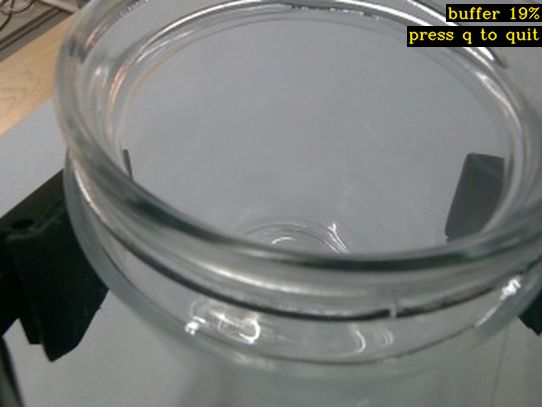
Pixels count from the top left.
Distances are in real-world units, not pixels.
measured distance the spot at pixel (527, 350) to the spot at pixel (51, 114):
29.4cm
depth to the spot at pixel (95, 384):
15.4cm
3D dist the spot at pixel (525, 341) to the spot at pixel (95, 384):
18.6cm
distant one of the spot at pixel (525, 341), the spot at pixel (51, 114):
The spot at pixel (51, 114)
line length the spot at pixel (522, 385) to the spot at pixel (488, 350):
1.7cm
